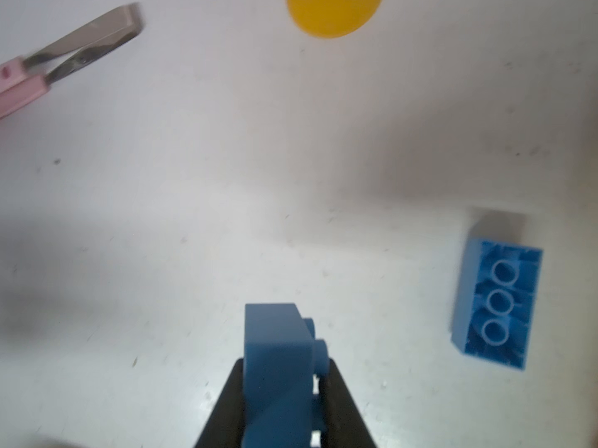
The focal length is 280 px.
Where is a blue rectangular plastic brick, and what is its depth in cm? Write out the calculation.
Location: (491, 322)
Endpoints: (486, 359), (505, 243)
Apparent size = sqrt((505 - 486)^2 + (359 - 243)^2) = 118 px
Actual size: about 6.3 cm
Depth = focal length * actual size / apparent size = 280 * 6.3 / 118 = 14.9 cm
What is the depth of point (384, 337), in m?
0.190
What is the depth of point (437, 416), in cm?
18.1
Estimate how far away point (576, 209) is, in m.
0.170
